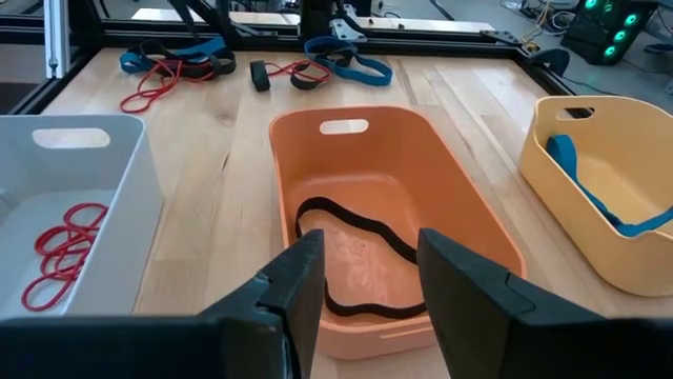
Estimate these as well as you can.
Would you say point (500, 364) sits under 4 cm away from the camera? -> Nope.
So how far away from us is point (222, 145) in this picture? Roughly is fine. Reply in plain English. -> Looking through the camera, point (222, 145) is about 0.39 m away.
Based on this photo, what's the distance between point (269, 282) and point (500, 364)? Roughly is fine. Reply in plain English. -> The distance from point (269, 282) to point (500, 364) is 0.05 m.
